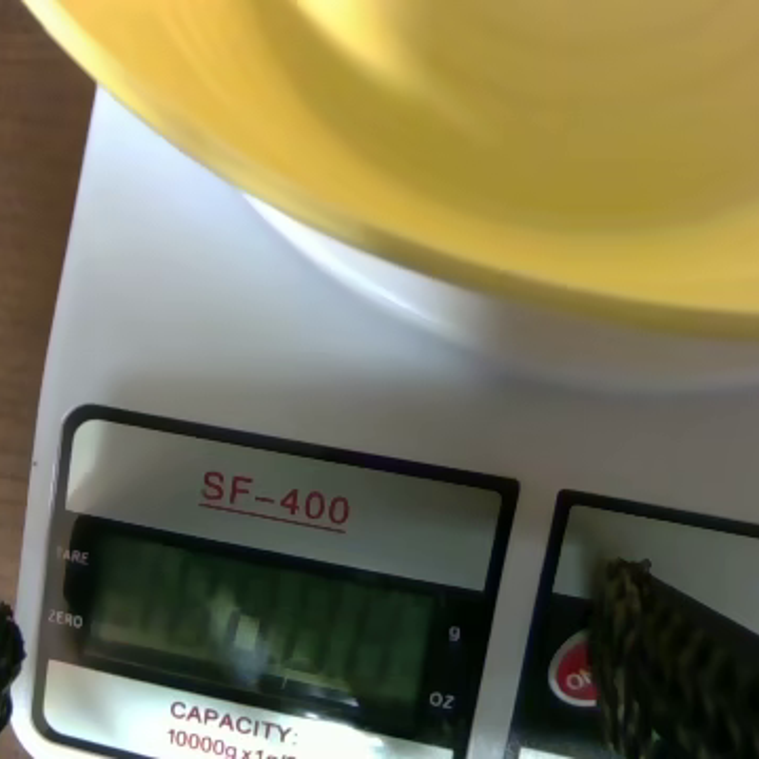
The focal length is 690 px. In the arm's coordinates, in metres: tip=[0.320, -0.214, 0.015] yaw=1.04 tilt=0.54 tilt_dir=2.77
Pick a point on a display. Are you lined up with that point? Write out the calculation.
Display: pixel (256, 612)
Where the gripper would land: (301, 611)
Error right in the image ~ -0.007 m
Error up in the image ~ 0.000 m
Image right, in the arm's axes = (cos(yaw), sin(yaw)) = (cos(1.04), sin(1.04)) = (0.506, 0.862)
Image up, in the arm's axes = (-sin(yaw), cos(yaw)) = (-0.862, 0.506)
Move = error right * image right + error up * image up = -0.007 * (0.506, 0.862) + 0.000 * (-0.862, 0.506) = (-0.004, -0.006) m
Target = tip + move = (0.320, -0.214) + (-0.004, -0.006) = (0.316, -0.220) m
Length of the move = sqrt((-0.004)**2 + (-0.006)**2) = 0.007 m
Lined up (within 0.02 m)? 0.007 < 0.02, so yes
